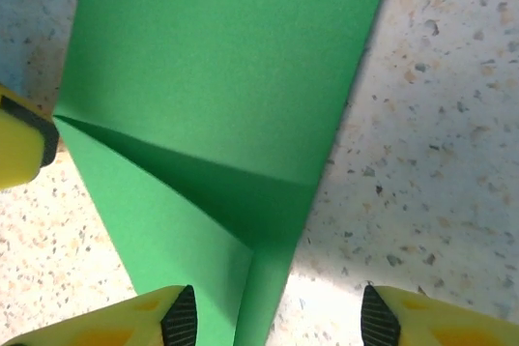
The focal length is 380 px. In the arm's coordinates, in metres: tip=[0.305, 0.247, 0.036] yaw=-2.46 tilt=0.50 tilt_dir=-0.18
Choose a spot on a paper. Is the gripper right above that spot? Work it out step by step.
Paper: pixel (216, 44)
Spot straight below the gripper: (308, 266)
Offset right in the picture ~ -0.029 m
Offset up in the picture ~ 0.070 m
Picture right, in the arm's axes = (cos(yaw), sin(yaw)) = (cos(-2.46), sin(-2.46)) = (-0.777, -0.630)
Picture up, in the arm's axes = (-sin(yaw), cos(yaw)) = (0.630, -0.777)
Move = offset right * picture right + offset up * picture up = -0.029 * (-0.777, -0.630) + 0.070 * (0.630, -0.777) = (0.067, -0.036) m
Goal = tip + move = (0.305, 0.247) + (0.067, -0.036) = (0.372, 0.211) m
Distance to move = sqrt(0.067**2 + (-0.036)**2) = 0.076 m
Lined up (within 0.02 m)? 0.076 >= 0.02, so no
